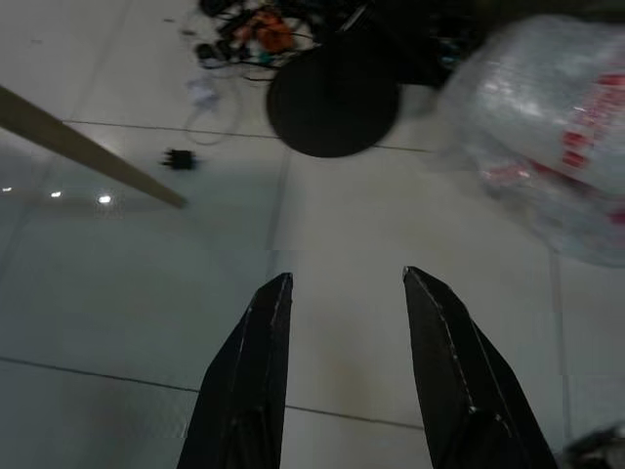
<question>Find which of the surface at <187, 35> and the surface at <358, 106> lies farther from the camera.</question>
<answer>the surface at <187, 35></answer>
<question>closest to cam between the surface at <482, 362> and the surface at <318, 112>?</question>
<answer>the surface at <482, 362></answer>
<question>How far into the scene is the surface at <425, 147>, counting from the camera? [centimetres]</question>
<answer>87.2 centimetres</answer>
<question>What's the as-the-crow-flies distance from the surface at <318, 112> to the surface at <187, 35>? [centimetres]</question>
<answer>44.7 centimetres</answer>
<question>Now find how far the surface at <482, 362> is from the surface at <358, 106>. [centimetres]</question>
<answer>88.3 centimetres</answer>
